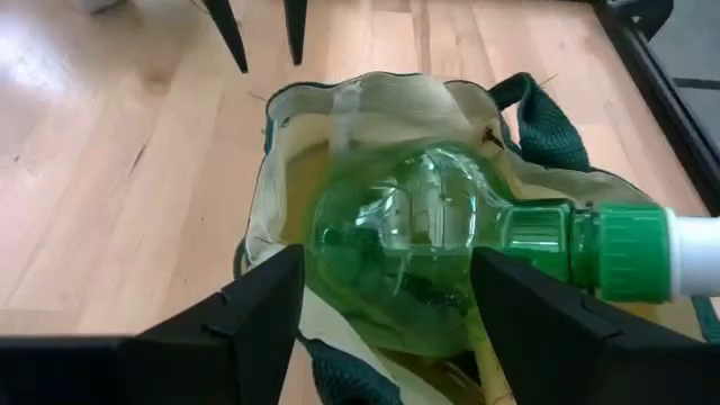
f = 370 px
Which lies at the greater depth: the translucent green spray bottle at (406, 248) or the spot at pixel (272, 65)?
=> the spot at pixel (272, 65)
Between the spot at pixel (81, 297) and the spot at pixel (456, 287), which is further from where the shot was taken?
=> the spot at pixel (81, 297)
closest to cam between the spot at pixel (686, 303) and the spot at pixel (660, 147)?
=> the spot at pixel (686, 303)
